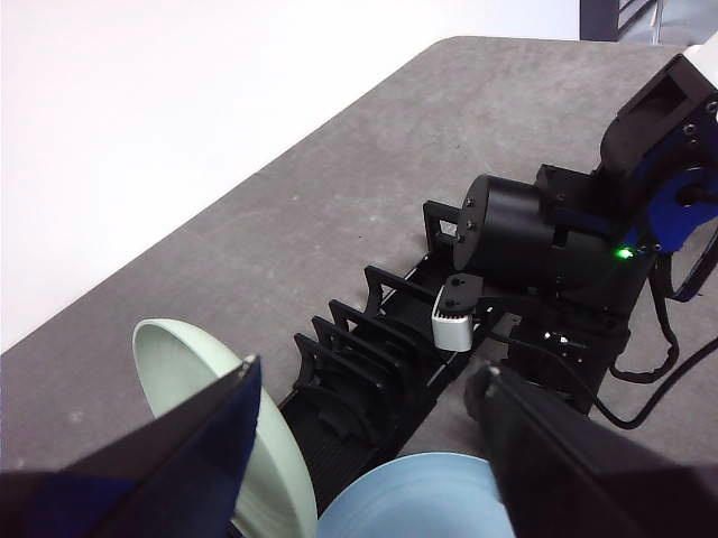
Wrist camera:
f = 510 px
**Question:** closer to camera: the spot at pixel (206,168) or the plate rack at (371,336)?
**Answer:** The plate rack at (371,336) is nearer the lens.

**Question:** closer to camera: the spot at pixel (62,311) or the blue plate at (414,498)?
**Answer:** The blue plate at (414,498) is nearer the lens.

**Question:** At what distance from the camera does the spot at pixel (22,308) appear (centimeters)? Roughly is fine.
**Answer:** Estimated at 67cm.

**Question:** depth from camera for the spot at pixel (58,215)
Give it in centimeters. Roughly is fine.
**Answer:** Somewhere near 67cm.

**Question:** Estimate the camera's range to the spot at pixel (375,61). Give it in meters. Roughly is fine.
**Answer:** Roughly 0.97m from the viewpoint.

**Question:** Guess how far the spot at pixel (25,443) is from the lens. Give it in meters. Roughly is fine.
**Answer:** Roughly 0.54m from the viewpoint.

